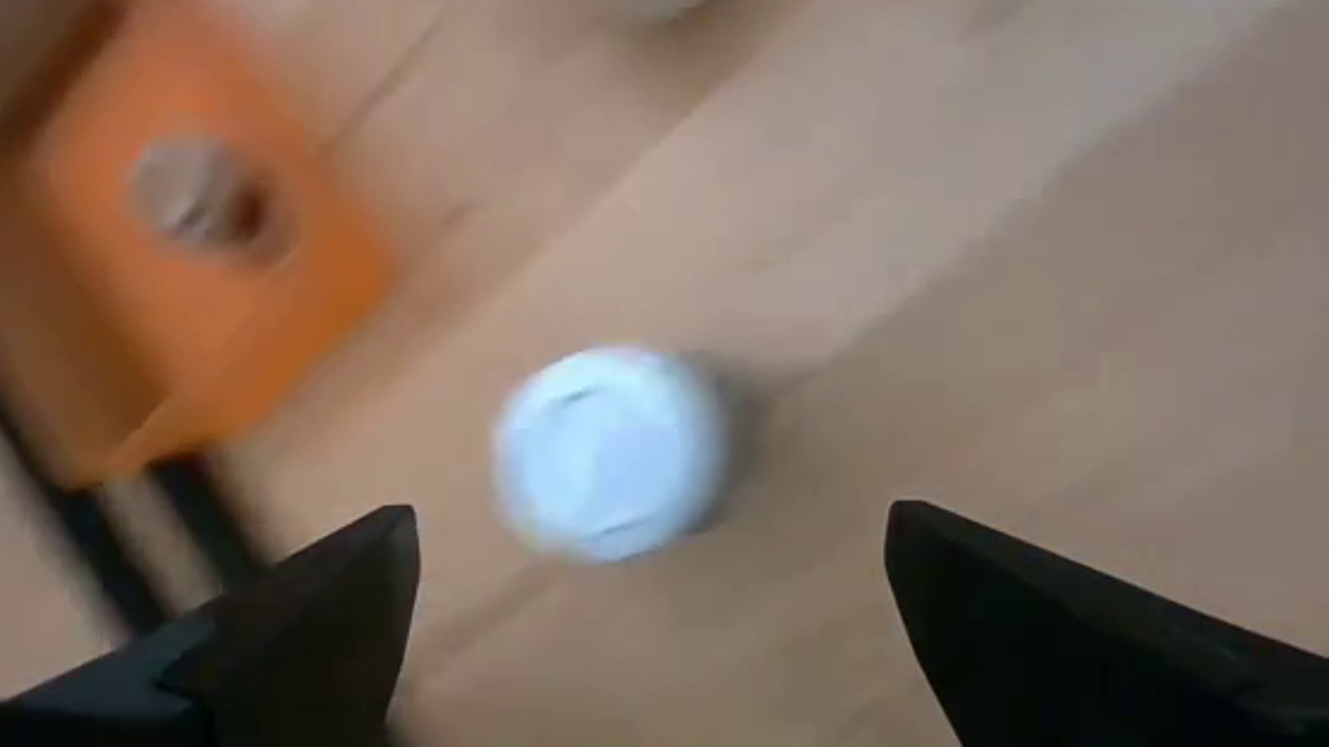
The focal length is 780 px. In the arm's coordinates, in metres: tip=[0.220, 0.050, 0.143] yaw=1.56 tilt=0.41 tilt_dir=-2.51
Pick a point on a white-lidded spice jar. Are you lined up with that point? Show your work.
White-lidded spice jar: at (609, 451)
Spot straight below the gripper: (681, 497)
Offset right in the image ≈ -0.015 m
Offset up in the image ≈ 0.009 m
Image right, in the arm's axes = (cos(yaw), sin(yaw)) = (cos(1.56), sin(1.56)) = (0.011, 1.000)
Image up, in the arm's axes = (-sin(yaw), cos(yaw)) = (-1.000, 0.011)
Move = offset right × image right + offset up × image up = -0.015 × (0.011, 1.000) + 0.009 × (-1.000, 0.011) = (-0.009, -0.015) m
Target = tip + move = (0.220, 0.050) + (-0.009, -0.015) = (0.211, 0.035) m
Distance to move = √((-0.009)² + (-0.015)²) = 0.017 m
Lined up (within 0.02 m)? 0.017 < 0.02, so yes
